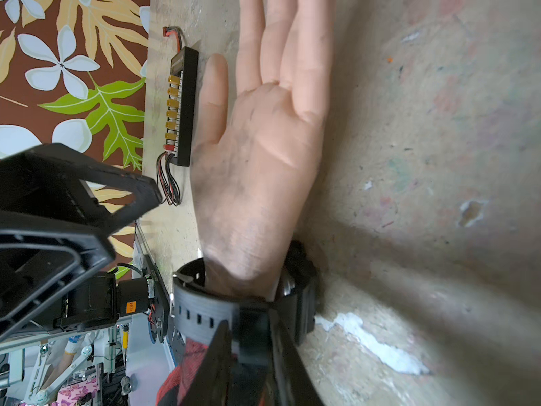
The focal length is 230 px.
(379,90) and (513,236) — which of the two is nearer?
(513,236)

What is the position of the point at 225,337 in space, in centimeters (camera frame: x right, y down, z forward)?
(-1.7, 4.7, 8.4)

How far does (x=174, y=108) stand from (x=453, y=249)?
0.335m

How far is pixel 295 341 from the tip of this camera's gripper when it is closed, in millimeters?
28

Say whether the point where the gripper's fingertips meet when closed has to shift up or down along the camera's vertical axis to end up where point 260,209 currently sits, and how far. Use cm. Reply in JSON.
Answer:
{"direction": "up", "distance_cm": 4.8}

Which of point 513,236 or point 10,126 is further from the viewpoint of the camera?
point 10,126

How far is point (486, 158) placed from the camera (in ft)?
0.279

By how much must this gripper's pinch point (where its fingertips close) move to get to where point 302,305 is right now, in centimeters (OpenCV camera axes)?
(2.4, -0.4, 1.8)

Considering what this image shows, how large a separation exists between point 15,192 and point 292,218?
0.154m

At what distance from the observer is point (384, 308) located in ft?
0.363

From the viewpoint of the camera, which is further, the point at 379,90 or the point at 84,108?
the point at 84,108

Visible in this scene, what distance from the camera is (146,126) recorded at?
1.825 feet

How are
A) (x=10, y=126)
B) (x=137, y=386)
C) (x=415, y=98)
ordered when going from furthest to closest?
1. (x=137, y=386)
2. (x=10, y=126)
3. (x=415, y=98)

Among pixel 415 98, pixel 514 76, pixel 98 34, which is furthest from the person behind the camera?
pixel 98 34

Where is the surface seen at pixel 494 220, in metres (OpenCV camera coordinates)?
(0.074, 0.005, 0.084)

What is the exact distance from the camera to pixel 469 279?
8.8 cm

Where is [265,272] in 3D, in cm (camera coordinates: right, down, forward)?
(-0.3, 3.1, 10.9)

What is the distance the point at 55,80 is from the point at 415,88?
2.388 ft

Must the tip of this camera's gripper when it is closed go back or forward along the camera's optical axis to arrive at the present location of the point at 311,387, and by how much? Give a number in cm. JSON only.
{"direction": "back", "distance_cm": 3.2}

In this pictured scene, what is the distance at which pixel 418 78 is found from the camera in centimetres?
10.0

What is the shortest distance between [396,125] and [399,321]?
0.080 meters

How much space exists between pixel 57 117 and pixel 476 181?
75.3 centimetres

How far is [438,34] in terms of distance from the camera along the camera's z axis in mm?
95

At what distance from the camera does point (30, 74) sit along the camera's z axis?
461 millimetres

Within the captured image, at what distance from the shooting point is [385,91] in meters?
0.110

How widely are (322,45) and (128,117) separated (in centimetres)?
67.7

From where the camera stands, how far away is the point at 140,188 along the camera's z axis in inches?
4.88
